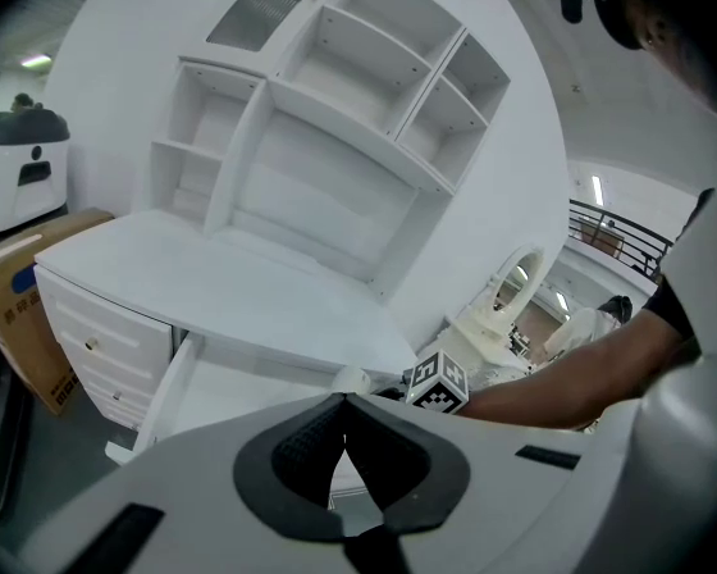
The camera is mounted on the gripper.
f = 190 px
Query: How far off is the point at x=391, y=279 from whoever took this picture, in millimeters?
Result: Roughly 826 millimeters.
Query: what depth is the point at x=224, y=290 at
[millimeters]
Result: The camera is 368 millimeters from the point at x=224, y=290.
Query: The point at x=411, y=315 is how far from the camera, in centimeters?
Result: Its depth is about 121.8 centimeters.
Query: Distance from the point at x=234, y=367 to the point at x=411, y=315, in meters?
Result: That's roughly 1.056 meters.
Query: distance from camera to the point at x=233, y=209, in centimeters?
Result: Approximately 65.7 centimeters.
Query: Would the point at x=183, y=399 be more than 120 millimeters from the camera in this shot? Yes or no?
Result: Yes.
